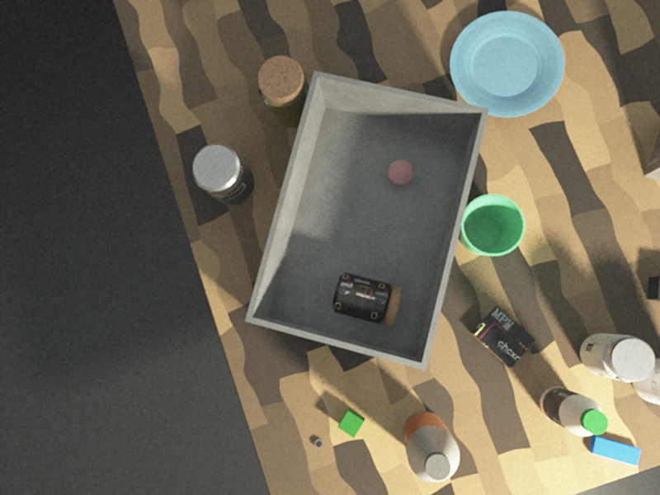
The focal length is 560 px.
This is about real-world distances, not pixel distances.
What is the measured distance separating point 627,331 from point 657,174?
0.804 feet

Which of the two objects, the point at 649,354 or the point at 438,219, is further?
the point at 438,219

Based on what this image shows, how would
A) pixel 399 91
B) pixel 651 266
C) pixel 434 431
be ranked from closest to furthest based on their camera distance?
1. pixel 434 431
2. pixel 399 91
3. pixel 651 266

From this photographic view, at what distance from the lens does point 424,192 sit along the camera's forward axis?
91.2 centimetres

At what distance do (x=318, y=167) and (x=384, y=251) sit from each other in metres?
0.178

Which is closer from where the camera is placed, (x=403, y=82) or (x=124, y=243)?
(x=403, y=82)

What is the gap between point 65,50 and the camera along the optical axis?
5.546 ft

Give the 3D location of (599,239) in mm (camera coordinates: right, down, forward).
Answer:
(423, -12, 882)

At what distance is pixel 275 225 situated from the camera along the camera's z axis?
31.74 inches

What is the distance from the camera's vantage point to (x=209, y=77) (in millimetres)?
972

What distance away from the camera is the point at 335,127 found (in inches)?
36.95

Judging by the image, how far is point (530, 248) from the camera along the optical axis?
0.890m

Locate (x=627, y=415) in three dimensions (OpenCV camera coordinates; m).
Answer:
(0.448, 0.253, 0.847)

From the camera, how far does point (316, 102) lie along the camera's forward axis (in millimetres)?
863

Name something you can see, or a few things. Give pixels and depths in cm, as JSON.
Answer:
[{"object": "block", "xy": [351, 422], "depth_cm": 85.0}, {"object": "jar", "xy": [283, 89], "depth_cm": 83.0}]

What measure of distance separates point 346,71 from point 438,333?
462 mm

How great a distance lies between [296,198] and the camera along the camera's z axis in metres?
0.896

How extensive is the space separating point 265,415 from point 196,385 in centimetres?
69.8
